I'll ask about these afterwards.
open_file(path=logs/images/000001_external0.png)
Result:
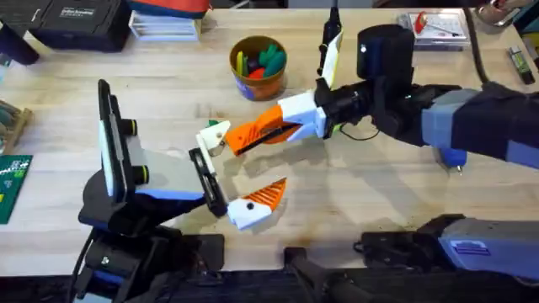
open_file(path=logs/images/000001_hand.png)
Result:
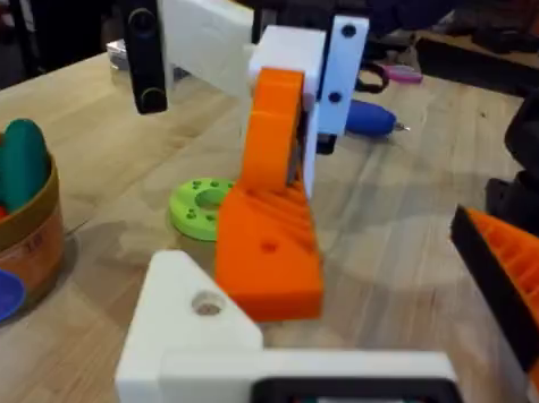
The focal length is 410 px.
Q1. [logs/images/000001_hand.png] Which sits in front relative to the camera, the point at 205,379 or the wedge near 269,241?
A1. That's the point at 205,379.

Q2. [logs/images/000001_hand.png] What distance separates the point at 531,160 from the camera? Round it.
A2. That's 39cm.

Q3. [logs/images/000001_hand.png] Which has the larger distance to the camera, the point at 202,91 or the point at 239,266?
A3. the point at 202,91

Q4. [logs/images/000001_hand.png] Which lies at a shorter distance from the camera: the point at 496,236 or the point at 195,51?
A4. Closer: the point at 496,236

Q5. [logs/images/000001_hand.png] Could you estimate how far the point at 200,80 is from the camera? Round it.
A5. It's roughly 74cm from the lens.

